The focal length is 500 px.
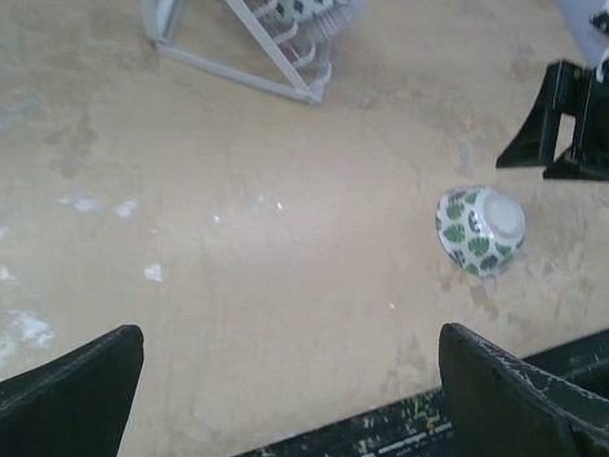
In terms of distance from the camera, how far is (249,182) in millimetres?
548

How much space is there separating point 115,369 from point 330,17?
1.567 feet

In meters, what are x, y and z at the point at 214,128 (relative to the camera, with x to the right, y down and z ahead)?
(-0.098, -0.109, 0.558)

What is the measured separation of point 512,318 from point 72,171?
518 mm

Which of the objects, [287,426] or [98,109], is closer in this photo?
[287,426]

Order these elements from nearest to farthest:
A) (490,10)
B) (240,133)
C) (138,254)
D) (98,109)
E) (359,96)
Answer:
(138,254), (98,109), (240,133), (359,96), (490,10)

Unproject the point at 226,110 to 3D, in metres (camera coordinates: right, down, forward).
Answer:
(-0.087, -0.132, 0.571)

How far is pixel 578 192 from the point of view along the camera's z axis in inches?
28.69

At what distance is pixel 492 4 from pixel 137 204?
670 mm

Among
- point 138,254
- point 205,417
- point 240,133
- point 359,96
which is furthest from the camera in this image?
point 359,96

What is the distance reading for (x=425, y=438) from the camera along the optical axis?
505 mm

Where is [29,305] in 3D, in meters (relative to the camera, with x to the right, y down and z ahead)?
(-0.236, 0.066, 0.430)

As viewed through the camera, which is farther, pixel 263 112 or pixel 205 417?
pixel 263 112

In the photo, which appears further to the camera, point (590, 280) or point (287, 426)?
point (590, 280)

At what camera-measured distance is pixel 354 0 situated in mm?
524

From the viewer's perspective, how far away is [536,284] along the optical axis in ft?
2.08

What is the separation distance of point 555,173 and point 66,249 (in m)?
0.51

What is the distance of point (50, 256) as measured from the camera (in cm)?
45.0

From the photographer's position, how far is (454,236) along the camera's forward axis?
598 mm

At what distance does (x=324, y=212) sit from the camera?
56.6 cm

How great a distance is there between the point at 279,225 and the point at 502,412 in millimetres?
451

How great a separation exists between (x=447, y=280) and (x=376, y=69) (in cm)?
29.7

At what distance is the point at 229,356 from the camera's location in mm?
471
